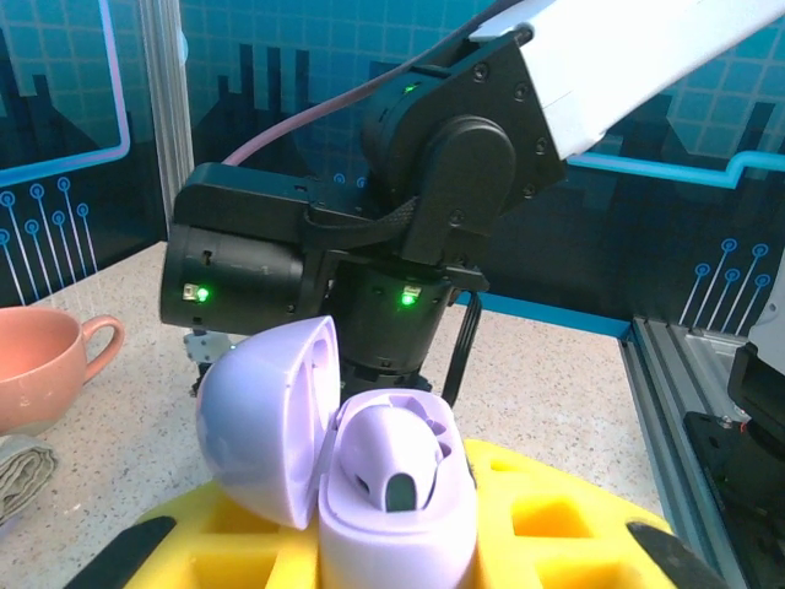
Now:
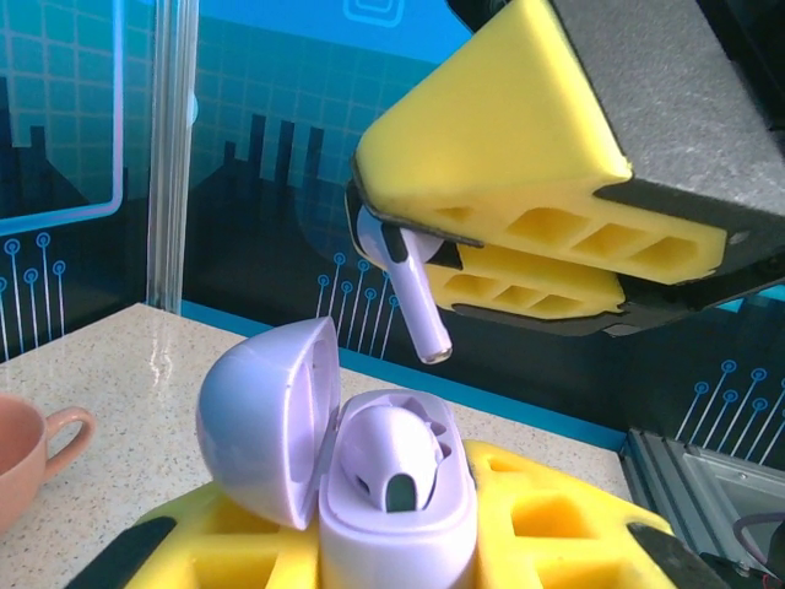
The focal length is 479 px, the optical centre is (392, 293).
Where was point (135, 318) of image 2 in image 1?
[159, 254]
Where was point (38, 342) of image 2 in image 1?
[75, 279]
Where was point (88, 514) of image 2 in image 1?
[130, 404]
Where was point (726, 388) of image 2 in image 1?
[728, 267]
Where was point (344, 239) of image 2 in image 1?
[341, 160]
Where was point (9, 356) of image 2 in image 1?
[52, 291]
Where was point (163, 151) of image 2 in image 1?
[162, 92]
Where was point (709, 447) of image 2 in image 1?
[713, 328]
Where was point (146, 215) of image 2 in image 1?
[156, 157]
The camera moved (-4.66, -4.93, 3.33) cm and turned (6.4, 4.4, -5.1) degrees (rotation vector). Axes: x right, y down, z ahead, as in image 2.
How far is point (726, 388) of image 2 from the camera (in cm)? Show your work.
In image 1: (728, 267)
Lens distortion: small
Corrected for the turn = (728, 267) rotated by (-6.4, -4.4, 5.1) degrees = (675, 348)
Disparity in x = 675 - 726 = -51 px
Pixels from centre = 675 - 392 = 283 px
Depth = (focal length · move right - pixels from centre · move ahead) / disparity = (479 · (-4.66) - 283 · 3.33) / (-51) = (-2232.14 - 942.39) / (-51) = -3174.53 / (-51) = 62.2 cm
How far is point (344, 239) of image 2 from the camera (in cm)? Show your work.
In image 1: (341, 160)
Lens distortion: small
Corrected for the turn = (341, 160) rotated by (-6.4, -4.4, 5.1) degrees = (315, 210)
Disparity in x = 315 - 344 = -29 px
Pixels from centre = 315 - 392 = -77 px
Depth = (focal length · move right - pixels from centre · move ahead) / disparity = (479 · (-4.66) - (-77) · 3.33) / (-29) = (-2232.14 - (-256.41)) / (-29) = -1975.73 / (-29) = 68.1 cm
